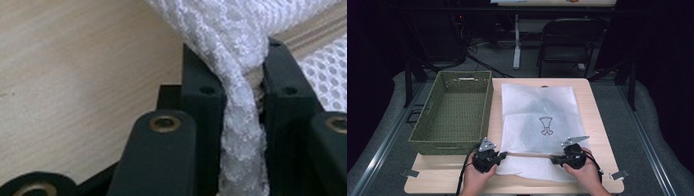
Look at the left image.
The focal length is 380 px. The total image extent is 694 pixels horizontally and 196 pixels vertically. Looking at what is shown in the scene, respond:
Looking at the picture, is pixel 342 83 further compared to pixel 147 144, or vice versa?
pixel 342 83

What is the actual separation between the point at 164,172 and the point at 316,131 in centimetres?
3.0

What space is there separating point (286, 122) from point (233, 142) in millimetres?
13

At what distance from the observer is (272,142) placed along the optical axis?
83 millimetres

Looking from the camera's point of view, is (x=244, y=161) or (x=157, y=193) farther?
(x=244, y=161)

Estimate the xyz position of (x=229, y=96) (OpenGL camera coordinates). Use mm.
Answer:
(13, 0, -87)

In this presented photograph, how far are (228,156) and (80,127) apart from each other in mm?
77

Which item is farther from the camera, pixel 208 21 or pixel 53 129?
pixel 53 129

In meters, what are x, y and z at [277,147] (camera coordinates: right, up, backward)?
(0.023, -0.011, -0.083)

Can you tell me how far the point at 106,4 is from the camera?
17.2 centimetres

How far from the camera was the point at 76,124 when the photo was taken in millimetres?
149

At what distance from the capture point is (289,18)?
0.460 feet

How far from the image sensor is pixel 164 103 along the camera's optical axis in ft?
0.301

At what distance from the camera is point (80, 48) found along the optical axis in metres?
0.162

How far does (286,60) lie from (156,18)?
9.0 centimetres

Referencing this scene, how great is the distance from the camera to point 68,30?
0.164 meters

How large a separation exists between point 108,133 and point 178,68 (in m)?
0.040

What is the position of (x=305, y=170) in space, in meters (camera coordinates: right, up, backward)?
(0.028, -0.015, -0.080)

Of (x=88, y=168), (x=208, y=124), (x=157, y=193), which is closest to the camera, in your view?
(x=157, y=193)

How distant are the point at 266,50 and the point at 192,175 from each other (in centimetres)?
4.7

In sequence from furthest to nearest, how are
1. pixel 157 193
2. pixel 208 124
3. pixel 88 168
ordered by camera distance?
pixel 88 168 → pixel 208 124 → pixel 157 193

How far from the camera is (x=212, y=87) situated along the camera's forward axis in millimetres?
86

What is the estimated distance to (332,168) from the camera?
0.209 feet
